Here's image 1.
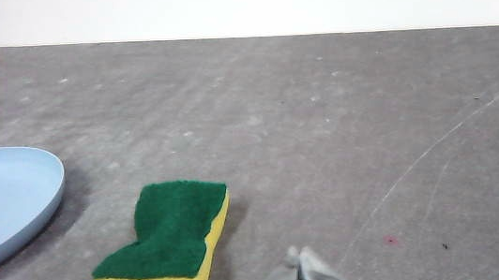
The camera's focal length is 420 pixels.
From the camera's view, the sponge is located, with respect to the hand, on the left.
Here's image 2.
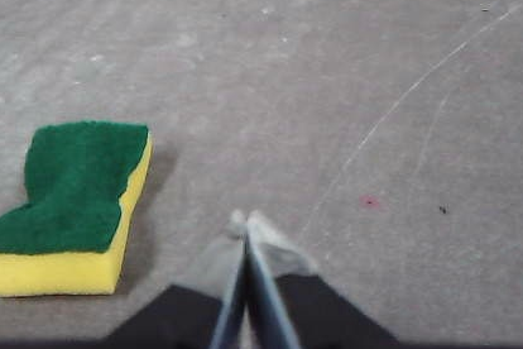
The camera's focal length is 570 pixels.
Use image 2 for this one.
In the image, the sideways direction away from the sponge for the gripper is right.
